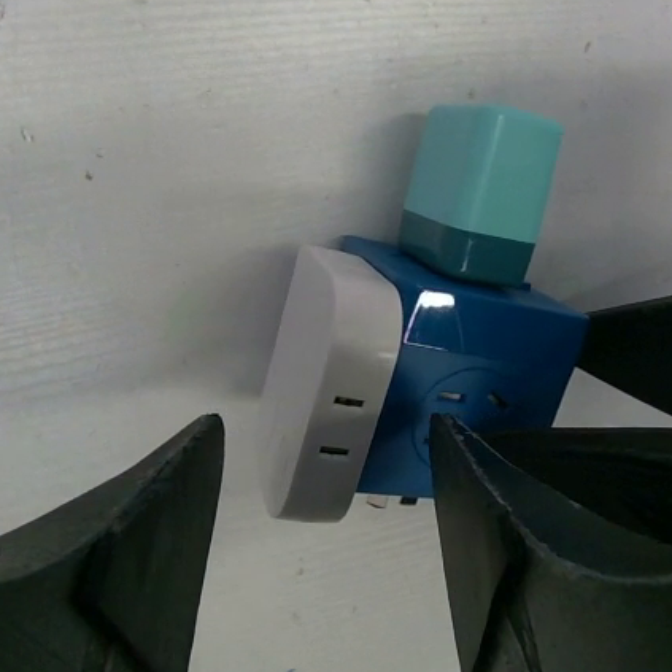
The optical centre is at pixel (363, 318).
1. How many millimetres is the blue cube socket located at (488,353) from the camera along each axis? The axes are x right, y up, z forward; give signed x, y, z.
32, -9, 158
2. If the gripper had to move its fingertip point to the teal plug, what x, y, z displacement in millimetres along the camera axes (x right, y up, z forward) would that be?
36, 52, 8
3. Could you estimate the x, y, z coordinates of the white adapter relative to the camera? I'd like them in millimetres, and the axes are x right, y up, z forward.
-5, -3, 137
